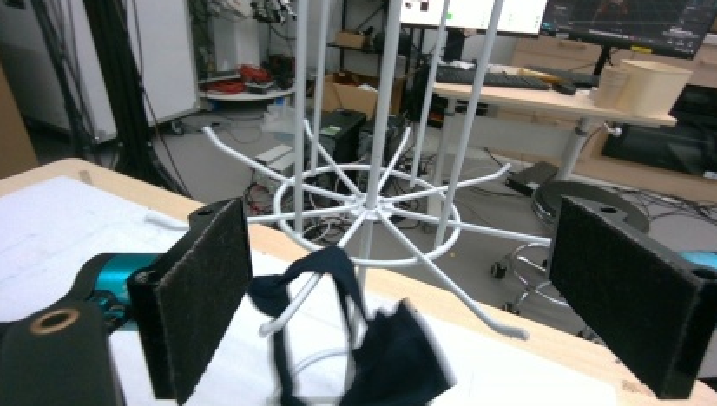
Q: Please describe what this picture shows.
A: A dark fabric item hangs from an arm of a pale metal rack between two black gripper jaws, with a cluttered workspace containing desks, monitors and cables in the background.
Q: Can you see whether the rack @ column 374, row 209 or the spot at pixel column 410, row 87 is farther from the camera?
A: the spot at pixel column 410, row 87
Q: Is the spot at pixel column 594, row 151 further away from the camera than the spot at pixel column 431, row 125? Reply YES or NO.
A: NO
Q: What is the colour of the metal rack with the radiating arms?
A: The metal rack is white to light grey.
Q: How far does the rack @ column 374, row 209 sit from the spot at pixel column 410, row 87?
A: approximately 2.61 m
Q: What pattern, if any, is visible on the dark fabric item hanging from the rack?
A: No visible pattern; it appears plain.
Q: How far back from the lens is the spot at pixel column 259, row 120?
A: approximately 2.68 m
